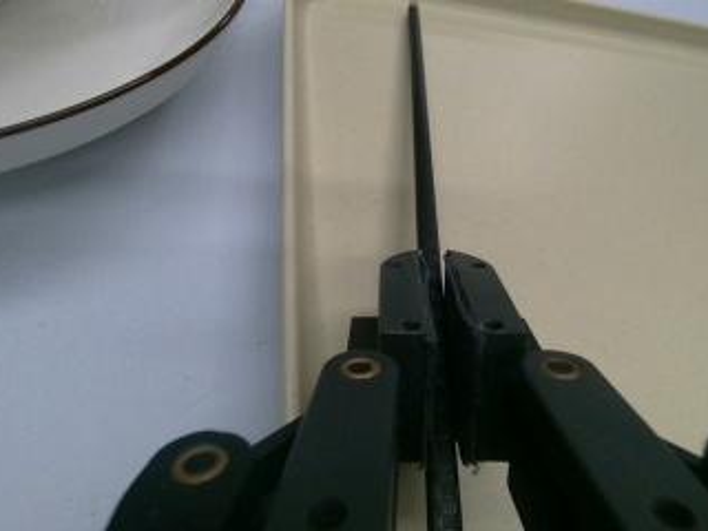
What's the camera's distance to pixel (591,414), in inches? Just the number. 2.3
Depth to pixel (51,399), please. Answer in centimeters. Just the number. 9.4
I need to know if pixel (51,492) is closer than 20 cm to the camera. yes
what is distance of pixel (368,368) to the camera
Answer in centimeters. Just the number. 7.2
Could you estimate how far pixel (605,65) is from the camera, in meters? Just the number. 0.209
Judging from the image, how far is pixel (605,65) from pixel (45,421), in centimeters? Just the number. 23.9
